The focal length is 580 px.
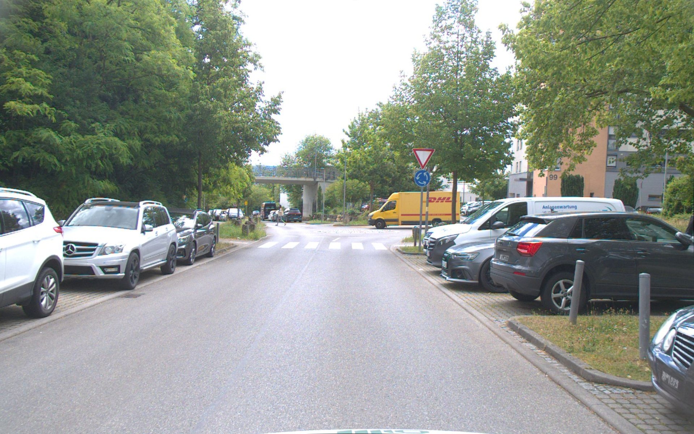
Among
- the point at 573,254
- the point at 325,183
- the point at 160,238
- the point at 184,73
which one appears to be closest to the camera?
the point at 573,254

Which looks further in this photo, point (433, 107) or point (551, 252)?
point (433, 107)

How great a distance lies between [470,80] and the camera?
2070 cm

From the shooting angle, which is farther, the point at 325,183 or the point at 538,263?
the point at 325,183

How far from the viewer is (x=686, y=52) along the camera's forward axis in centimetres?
554

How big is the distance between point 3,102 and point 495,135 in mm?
16569

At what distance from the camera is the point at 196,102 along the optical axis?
20550 millimetres

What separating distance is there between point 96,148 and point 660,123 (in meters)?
20.3

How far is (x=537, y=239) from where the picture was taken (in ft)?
28.8

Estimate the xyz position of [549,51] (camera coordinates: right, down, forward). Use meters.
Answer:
(2.34, -1.83, 6.93)

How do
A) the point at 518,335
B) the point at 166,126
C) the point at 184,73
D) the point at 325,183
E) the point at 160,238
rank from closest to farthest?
the point at 518,335
the point at 160,238
the point at 184,73
the point at 166,126
the point at 325,183

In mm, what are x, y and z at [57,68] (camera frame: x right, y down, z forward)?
(-9427, -4417, 18644)

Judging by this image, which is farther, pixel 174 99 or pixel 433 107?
pixel 433 107

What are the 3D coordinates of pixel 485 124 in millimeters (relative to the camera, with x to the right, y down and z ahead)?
(4774, -3045, 20976)

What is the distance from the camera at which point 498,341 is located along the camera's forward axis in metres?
7.19

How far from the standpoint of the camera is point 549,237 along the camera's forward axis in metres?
8.84

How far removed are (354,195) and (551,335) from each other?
61.1 m

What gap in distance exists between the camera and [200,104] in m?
19.5

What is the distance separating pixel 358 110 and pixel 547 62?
72.2 m

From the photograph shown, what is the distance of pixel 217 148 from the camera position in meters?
19.7

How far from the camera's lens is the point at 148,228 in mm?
12074

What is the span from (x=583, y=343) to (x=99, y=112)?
58.6 ft

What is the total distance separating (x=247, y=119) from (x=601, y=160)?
4622 centimetres
